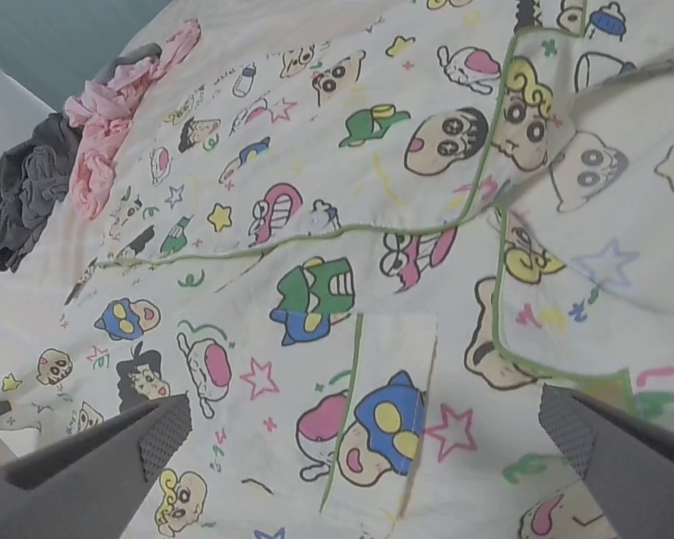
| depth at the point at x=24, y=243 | 65.0 centimetres. |
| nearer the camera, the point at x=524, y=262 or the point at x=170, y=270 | The point at x=524, y=262. |
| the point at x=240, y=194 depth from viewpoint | 27.3 centimetres. |
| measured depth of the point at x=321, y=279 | 20.0 centimetres. |
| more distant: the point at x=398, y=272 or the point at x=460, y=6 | The point at x=460, y=6. |
